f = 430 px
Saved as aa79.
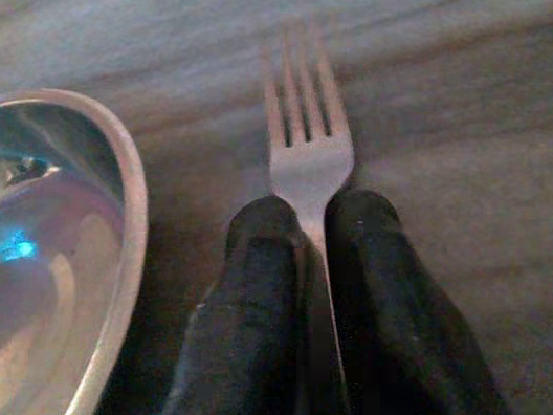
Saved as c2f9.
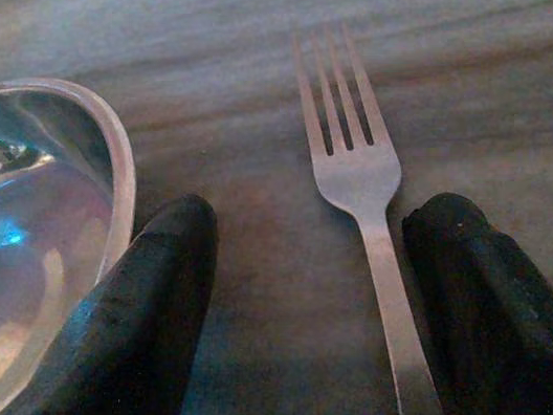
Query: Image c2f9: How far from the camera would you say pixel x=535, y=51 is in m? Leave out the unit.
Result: 0.128
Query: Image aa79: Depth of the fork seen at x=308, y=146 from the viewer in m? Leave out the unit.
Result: 0.125
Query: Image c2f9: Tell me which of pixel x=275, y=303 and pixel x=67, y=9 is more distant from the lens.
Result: pixel x=67, y=9
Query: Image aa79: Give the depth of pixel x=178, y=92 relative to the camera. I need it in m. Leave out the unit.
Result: 0.165
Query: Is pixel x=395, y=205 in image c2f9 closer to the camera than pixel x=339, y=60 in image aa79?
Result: Yes
